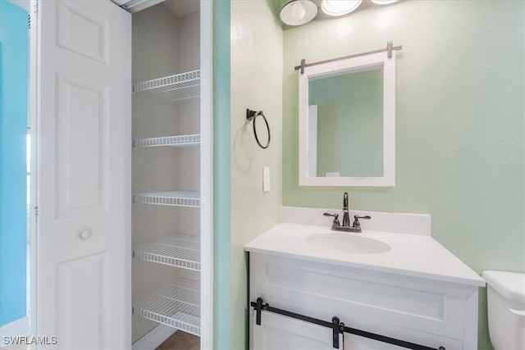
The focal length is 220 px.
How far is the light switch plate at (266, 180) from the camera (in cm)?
137.5
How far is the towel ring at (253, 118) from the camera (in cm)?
115.3
